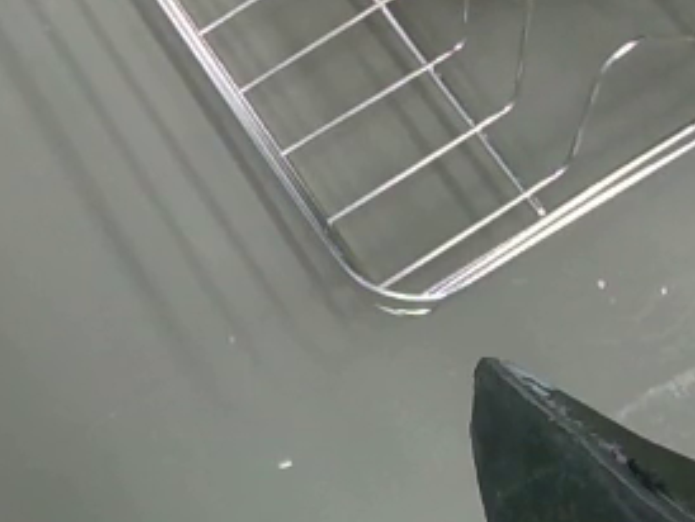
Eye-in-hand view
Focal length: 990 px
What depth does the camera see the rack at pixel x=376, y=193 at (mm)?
379 mm
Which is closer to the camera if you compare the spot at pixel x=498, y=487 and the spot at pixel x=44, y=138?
The spot at pixel x=498, y=487
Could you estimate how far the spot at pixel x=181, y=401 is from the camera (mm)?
358 mm
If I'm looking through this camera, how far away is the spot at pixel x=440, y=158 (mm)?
384 mm
